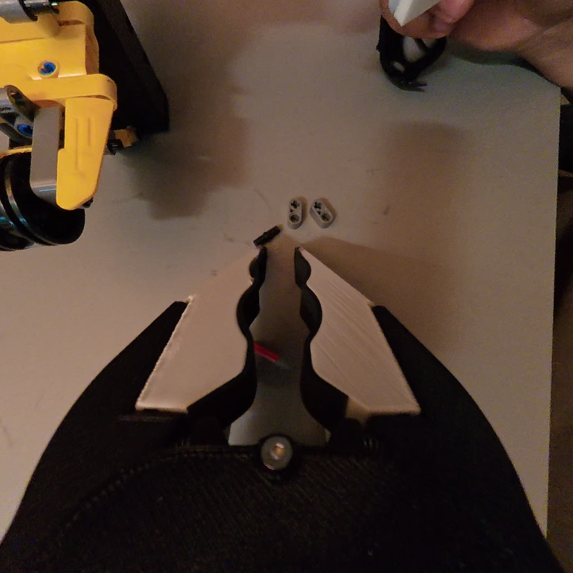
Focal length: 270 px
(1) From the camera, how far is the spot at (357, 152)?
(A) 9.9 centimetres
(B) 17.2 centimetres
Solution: (B) 17.2 centimetres
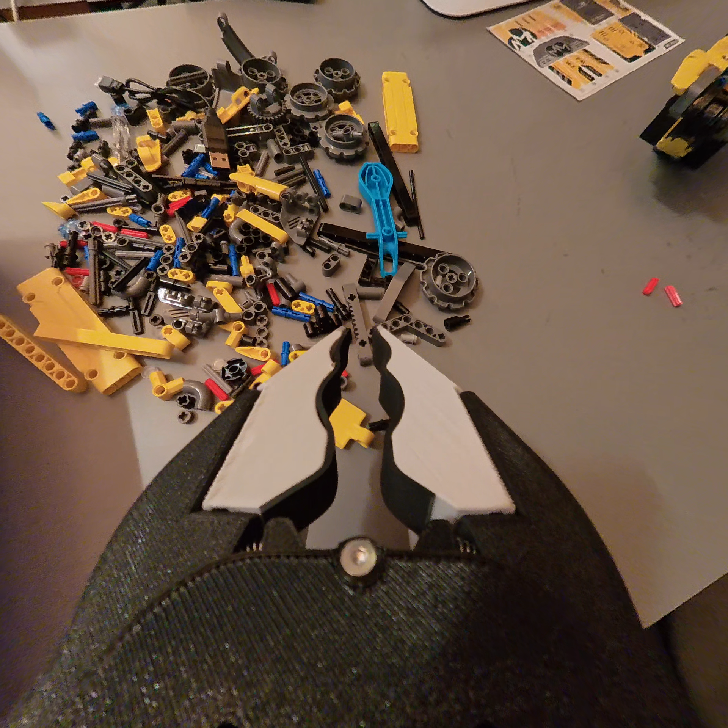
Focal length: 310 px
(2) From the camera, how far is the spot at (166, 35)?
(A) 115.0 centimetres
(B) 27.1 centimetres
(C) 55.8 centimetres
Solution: (B) 27.1 centimetres
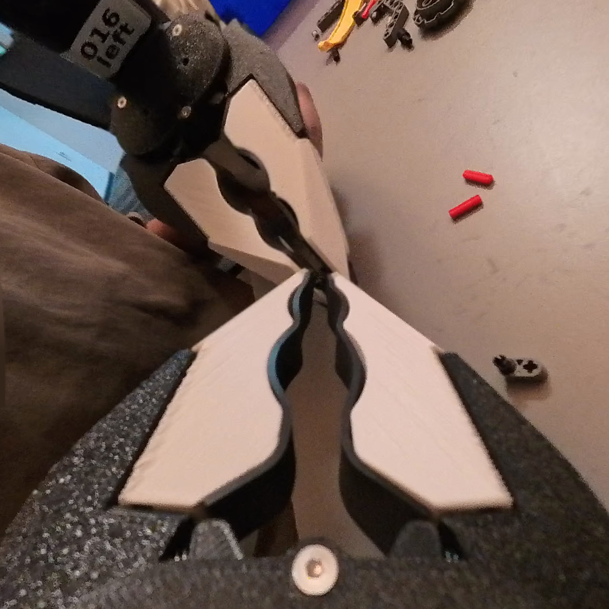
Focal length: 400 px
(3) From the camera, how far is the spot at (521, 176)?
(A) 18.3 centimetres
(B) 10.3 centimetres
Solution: (A) 18.3 centimetres
